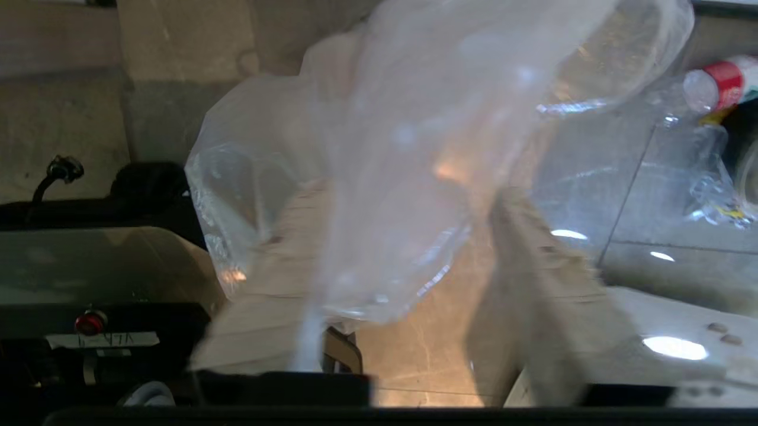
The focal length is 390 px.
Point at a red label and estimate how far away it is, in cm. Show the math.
Pixel: (725, 71)
Edges: (720, 62), (733, 104)
Size in the image = √((733 − 720)² + (104 − 62)²) = 44 px
Real size ≈ 6.4 cm
Distance from the camera = focal length × real size ÷ size in the image = 390 × 6.4 ÷ 44 = 56.7 cm
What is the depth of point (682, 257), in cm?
69.6
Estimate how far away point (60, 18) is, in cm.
44.8
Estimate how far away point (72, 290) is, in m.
0.419
